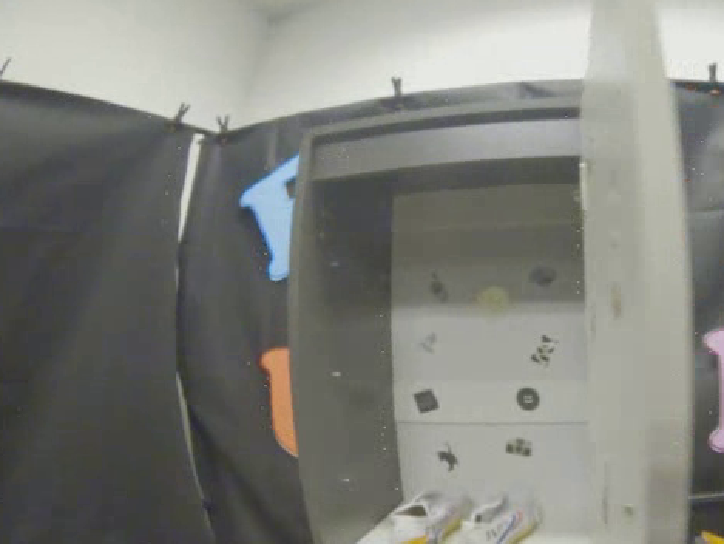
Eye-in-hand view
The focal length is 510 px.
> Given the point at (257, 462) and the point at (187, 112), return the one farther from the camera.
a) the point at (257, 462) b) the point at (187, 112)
b) the point at (187, 112)
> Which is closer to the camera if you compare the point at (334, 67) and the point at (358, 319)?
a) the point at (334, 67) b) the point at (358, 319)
b) the point at (358, 319)
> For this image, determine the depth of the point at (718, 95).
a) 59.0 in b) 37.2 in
b) 37.2 in
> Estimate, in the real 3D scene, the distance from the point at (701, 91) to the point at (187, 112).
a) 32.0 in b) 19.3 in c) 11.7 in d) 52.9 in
d) 52.9 in
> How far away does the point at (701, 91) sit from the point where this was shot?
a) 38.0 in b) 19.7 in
a) 38.0 in
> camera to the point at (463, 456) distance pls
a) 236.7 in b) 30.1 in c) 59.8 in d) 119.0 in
b) 30.1 in
